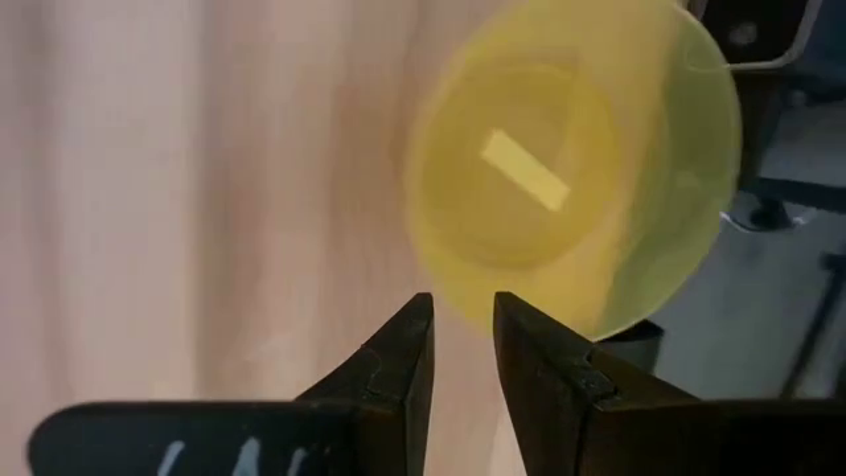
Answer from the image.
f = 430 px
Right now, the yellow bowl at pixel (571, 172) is 104 millimeters from the gripper tips.
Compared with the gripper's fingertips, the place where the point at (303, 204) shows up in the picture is higher.
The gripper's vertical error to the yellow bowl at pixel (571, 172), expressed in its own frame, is 20 millimeters up.
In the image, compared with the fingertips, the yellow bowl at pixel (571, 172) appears higher.
